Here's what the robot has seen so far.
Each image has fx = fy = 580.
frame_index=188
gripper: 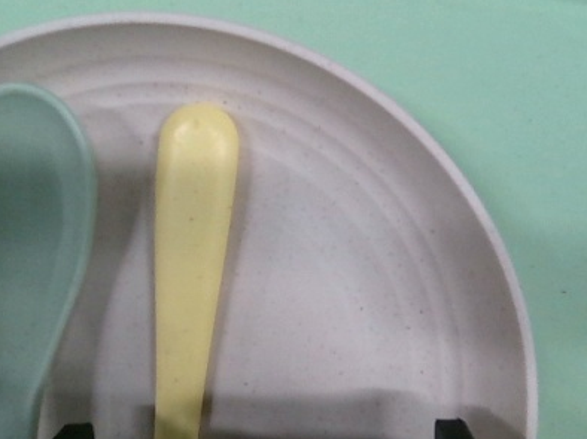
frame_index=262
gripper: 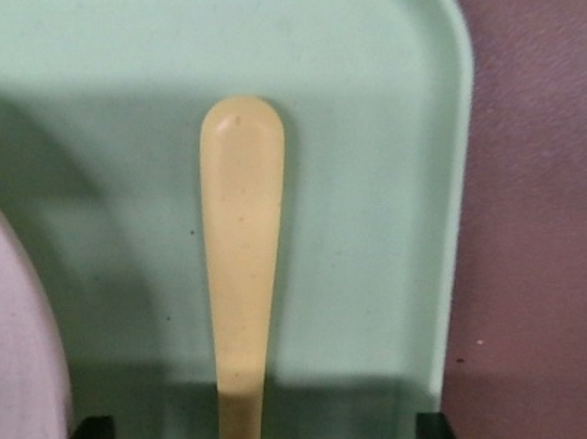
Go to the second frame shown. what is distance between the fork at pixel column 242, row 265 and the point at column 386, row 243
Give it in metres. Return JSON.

{"result_m": 0.038}

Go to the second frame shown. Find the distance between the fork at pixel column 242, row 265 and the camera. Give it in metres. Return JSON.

{"result_m": 0.149}

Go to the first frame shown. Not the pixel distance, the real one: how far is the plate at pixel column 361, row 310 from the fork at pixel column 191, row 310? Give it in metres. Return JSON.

{"result_m": 0.048}

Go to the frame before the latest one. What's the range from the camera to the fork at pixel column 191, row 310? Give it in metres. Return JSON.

{"result_m": 0.154}

